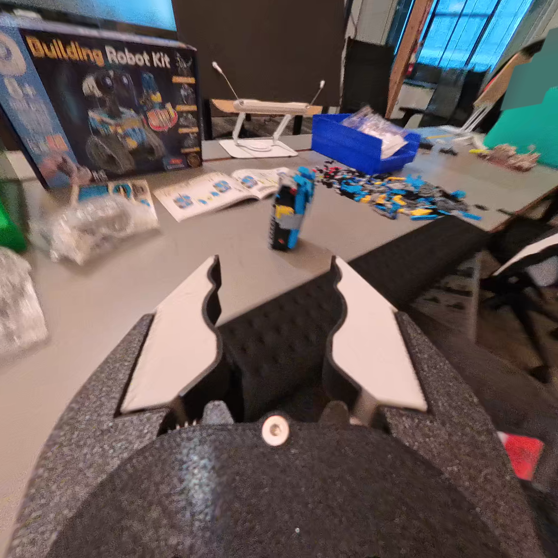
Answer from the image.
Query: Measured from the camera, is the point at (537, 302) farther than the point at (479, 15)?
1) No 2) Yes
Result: 1
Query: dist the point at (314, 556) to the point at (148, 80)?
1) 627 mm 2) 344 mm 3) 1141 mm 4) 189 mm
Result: 1
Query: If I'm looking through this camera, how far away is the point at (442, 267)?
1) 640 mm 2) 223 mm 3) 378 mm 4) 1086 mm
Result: 3
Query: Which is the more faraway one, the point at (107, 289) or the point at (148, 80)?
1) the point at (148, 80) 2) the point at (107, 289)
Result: 1
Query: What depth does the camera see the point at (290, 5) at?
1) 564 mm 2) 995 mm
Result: 1
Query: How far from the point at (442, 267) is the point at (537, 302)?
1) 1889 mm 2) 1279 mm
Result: 2
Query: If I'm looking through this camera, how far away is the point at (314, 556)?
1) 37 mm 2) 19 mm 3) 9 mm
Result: 1
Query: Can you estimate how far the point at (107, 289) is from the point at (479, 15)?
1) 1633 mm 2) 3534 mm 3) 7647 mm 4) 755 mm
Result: 3
